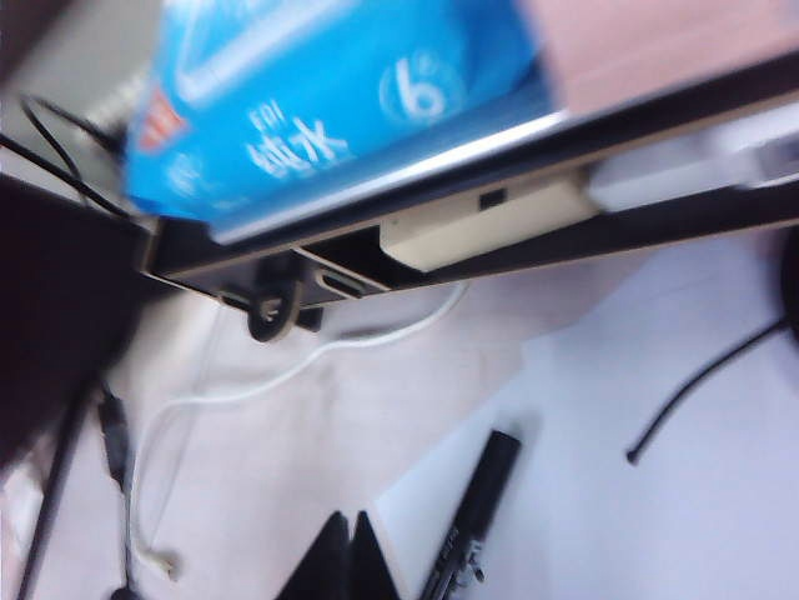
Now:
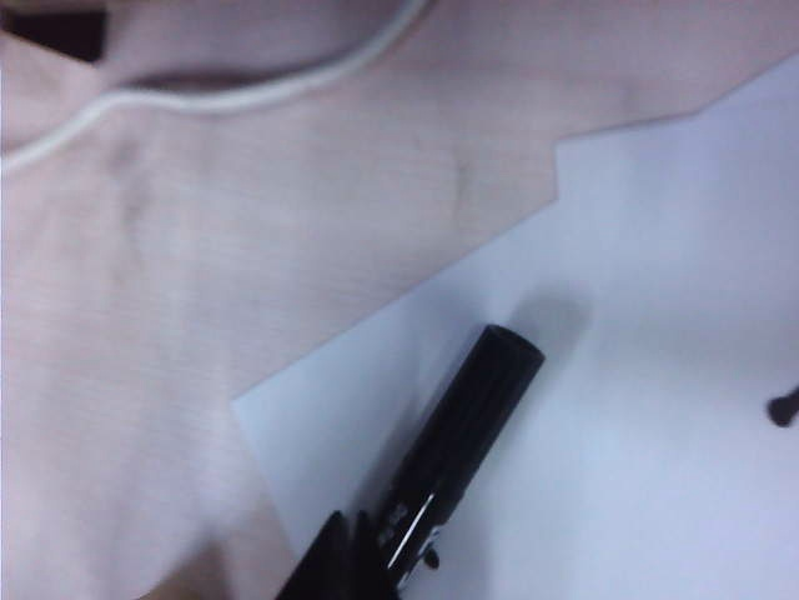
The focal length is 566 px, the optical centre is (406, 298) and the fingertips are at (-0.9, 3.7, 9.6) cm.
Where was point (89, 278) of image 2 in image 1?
[304, 441]
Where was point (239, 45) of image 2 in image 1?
[381, 315]
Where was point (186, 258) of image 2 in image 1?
[355, 422]
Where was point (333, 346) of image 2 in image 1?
[426, 459]
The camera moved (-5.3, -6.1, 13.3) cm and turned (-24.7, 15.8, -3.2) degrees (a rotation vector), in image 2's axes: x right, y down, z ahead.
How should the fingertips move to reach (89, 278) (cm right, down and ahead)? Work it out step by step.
Match in image 1: (304, 441)
Lens distortion: small
Without the rotation = (304, 441) rotated by (24.7, -15.8, 3.2) degrees = (128, 182)
Disparity in y = 182 − 278 = -96 px
Pixels from centre = 182 − 298 = -116 px
Depth = (focal length × move down − pixels from centre × move ahead) ÷ disparity = (566 × (-6.1) − (-116) × 13.3) ÷ (-96) = (-3452.6 − (-1542.8)) ÷ (-96) = -1909.8 ÷ (-96) = 19.9 cm
Right of the camera = (x − centre x) × depth ÷ focal length = (89 − 406) × 19.9 ÷ 566 = -11.1 cm
Down from the camera = (y − centre y) × depth ÷ focal length = (278 − 298) × 19.9 ÷ 566 = -0.7 cm
Offset = (right, down, depth) − fingertips = (-11.1, -0.7, 19.9) − (-0.9, 3.7, 9.6) = (-10.2, -4.4, 10.3) cm
Would closing now pinch that exact spot? no
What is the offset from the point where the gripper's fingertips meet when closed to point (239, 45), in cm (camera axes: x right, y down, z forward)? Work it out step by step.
Match in image 1: (381, 315)
Lens distortion: small, but the shift is too small to rely on once the turn is undone
Depth by eye ≈ 16.7 cm
Right of the camera = (x − centre x) × depth ÷ focal length = (239 − 406) × 16.7 ÷ 566 = -4.9 cm
Down from the camera = (y − centre y) × depth ÷ focal length = (45 − 298) × 16.7 ÷ 566 = -7.5 cm
Offset = (right, down, depth) − fingertips = (-4.9, -7.5, 16.7) − (-0.9, 3.7, 9.6) = (-4.0, -11.2, 7.1) cm
Would closing now pinch that exact spot? no
